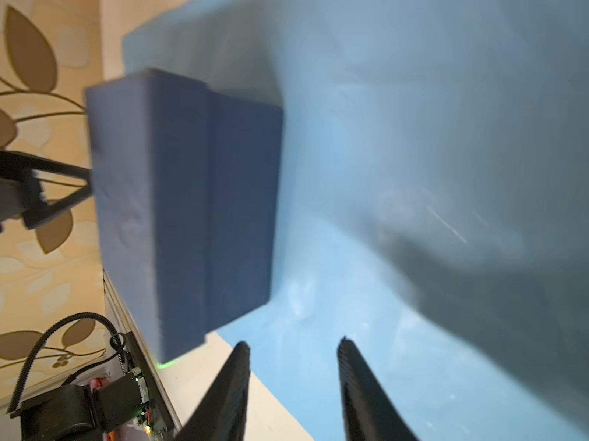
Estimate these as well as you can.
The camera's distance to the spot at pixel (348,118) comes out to 11.5 centimetres.
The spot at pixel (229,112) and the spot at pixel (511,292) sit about 13.2 centimetres from each other.
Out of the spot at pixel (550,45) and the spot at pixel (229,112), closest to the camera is the spot at pixel (550,45).
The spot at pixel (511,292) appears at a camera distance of 8.8 centimetres.
